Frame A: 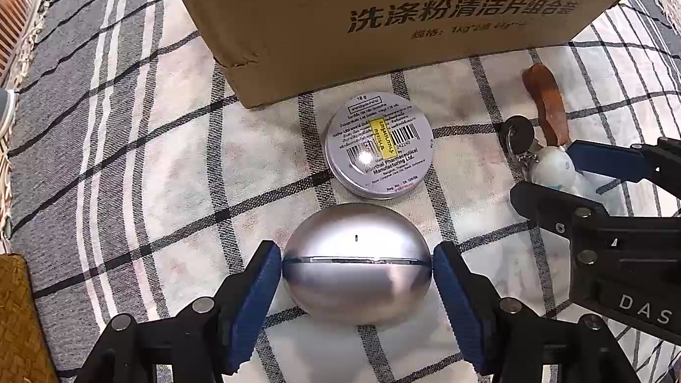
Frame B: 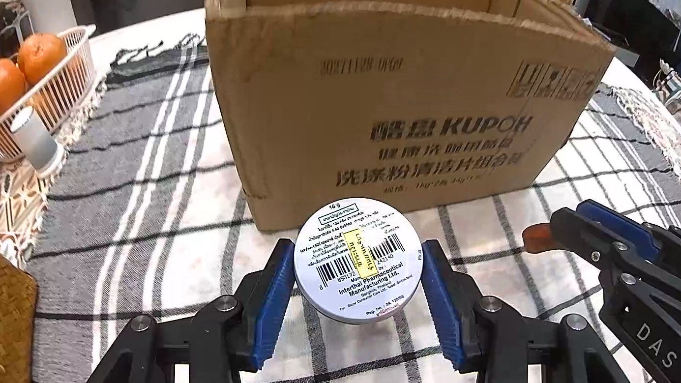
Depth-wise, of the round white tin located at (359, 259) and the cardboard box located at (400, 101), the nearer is the round white tin.
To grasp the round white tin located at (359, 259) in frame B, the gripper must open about 4.7 cm.
